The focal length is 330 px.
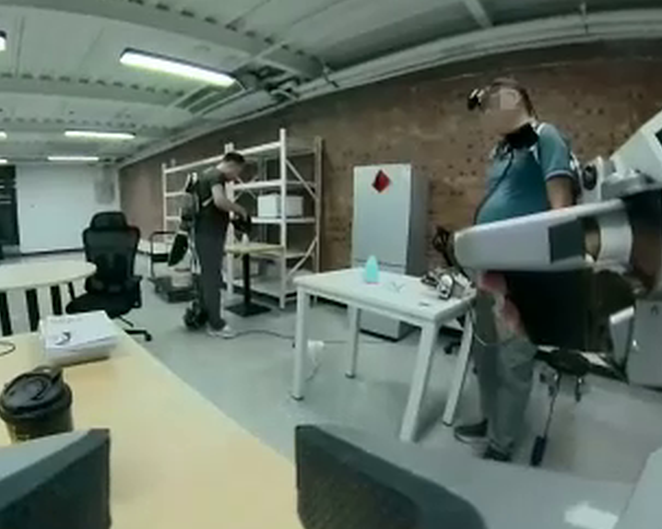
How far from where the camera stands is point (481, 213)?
129.9 centimetres

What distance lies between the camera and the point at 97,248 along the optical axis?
2.016 metres

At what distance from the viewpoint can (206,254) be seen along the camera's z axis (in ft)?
8.076

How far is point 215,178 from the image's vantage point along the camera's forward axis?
7.766 feet

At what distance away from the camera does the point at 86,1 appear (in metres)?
1.487

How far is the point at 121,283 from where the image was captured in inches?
82.40
